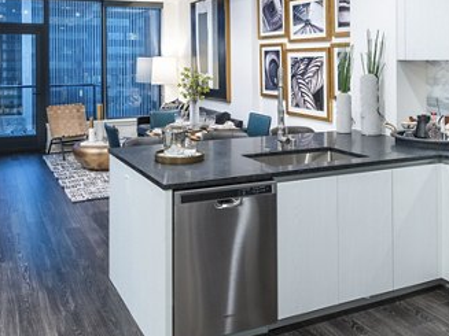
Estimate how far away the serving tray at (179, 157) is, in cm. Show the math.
Opposite edges: (154, 157), (204, 158)
Real size ≈ 27.7 cm
Apparent size = √((204 - 154)² + (158 - 157)²) = 50 px
Focal length ≈ 530 px
Distance = focal length · real size / apparent size = 530 · 27.7 / 50 = 293.6 cm
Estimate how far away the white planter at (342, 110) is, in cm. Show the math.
Opposite edges: (343, 92), (343, 133)
Real size ≈ 32.9 cm
Apparent size = 133 - 92 = 41 px
Distance = focal length · real size / apparent size = 530 · 32.9 / 41 = 425.3 cm
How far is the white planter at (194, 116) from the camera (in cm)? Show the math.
Opposite edges: (194, 100), (194, 128)
Real size ≈ 34.6 cm
Apparent size = 128 - 100 = 28 px
Distance = focal length · real size / apparent size = 530 · 34.6 / 28 = 654.9 cm
